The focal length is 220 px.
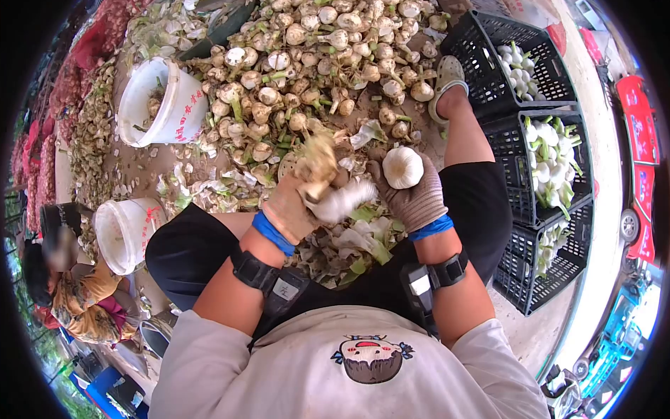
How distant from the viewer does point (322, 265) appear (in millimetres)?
573

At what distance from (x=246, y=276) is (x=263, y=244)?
4.4cm

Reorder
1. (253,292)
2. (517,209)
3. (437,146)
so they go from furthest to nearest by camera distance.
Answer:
1. (437,146)
2. (517,209)
3. (253,292)

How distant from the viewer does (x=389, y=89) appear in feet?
1.61

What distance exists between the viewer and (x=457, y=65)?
470 mm

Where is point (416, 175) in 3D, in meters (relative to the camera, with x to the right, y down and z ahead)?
(0.107, -0.046, 0.272)

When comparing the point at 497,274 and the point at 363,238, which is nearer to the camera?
the point at 363,238

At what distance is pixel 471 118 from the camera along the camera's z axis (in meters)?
0.42

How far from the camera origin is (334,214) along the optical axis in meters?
0.25

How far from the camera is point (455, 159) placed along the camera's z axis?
1.270 ft

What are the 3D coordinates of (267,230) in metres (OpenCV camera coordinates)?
(-0.078, 0.025, 0.247)

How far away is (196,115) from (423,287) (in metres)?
0.67

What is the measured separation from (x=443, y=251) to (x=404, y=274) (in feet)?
0.20

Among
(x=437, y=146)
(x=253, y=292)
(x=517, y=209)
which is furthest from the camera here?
(x=437, y=146)

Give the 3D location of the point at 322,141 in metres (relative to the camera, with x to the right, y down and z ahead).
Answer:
(-0.014, -0.077, 0.239)

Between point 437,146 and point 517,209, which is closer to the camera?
point 517,209

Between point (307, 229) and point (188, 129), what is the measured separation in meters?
0.52

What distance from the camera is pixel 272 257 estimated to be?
259mm

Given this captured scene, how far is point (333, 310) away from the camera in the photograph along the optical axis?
319mm

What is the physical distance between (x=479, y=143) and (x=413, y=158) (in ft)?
0.82

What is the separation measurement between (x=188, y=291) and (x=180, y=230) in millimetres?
101

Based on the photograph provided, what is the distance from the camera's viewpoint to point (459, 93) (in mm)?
467

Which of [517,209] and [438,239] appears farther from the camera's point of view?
[517,209]
